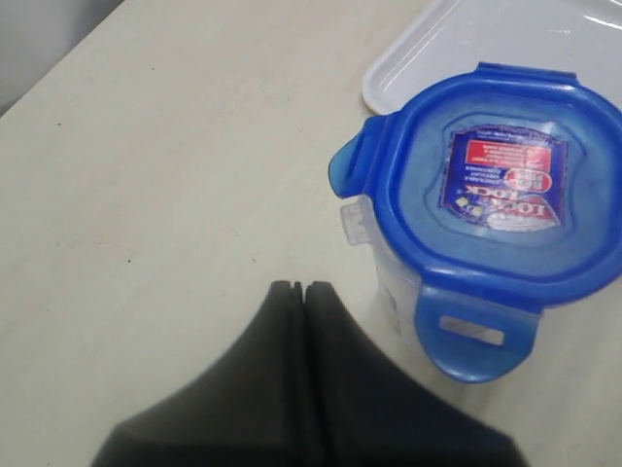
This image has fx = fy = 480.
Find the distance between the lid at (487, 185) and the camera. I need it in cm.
15.4cm

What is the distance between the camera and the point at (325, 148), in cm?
37.2cm

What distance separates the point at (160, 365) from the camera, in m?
0.324m

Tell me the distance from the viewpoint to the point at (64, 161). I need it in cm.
41.5cm

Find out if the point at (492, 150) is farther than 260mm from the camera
no

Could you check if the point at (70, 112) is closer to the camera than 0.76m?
yes

